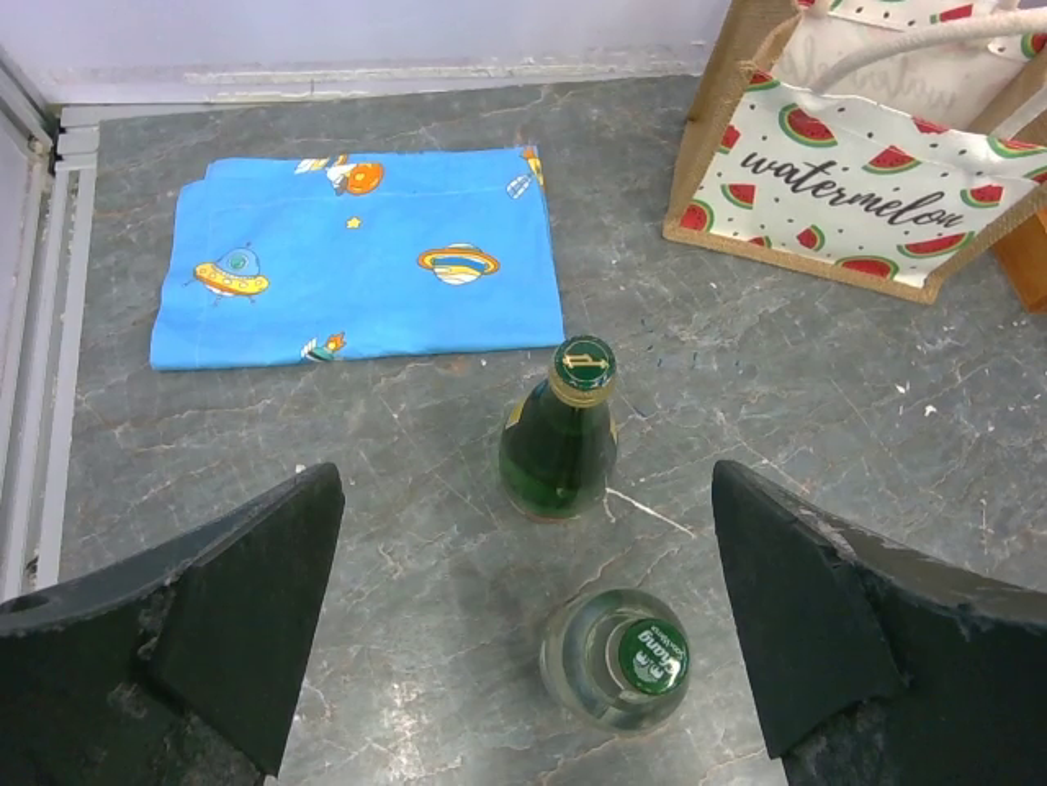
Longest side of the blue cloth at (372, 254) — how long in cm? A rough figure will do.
28

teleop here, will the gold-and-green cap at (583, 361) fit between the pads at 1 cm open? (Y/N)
N

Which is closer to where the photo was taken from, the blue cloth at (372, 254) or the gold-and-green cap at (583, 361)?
gold-and-green cap

